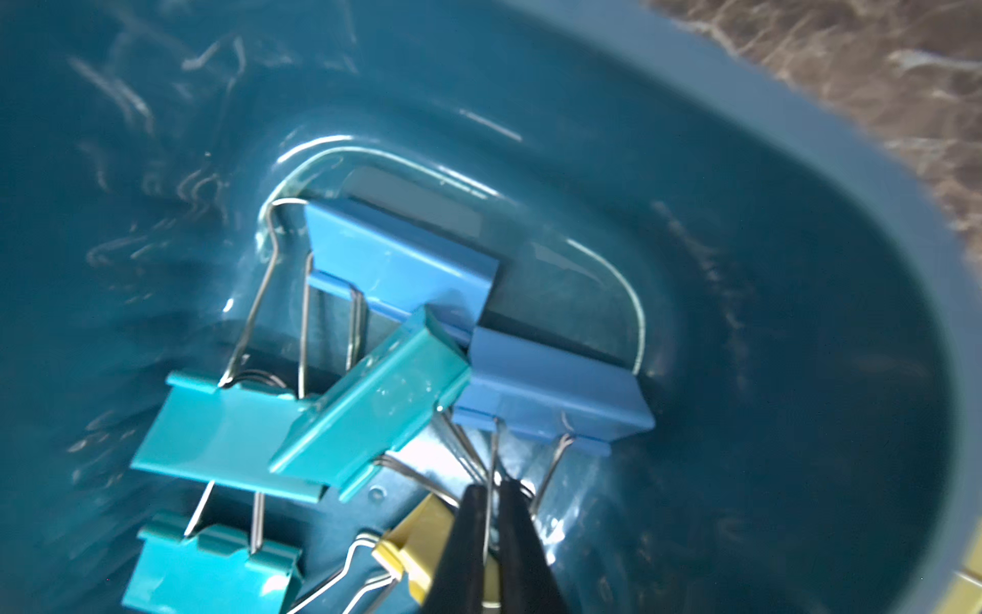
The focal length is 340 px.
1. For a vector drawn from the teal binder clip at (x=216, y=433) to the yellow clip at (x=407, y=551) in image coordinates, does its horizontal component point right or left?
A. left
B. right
B
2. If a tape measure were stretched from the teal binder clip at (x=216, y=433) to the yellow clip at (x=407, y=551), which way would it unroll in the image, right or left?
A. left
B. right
B
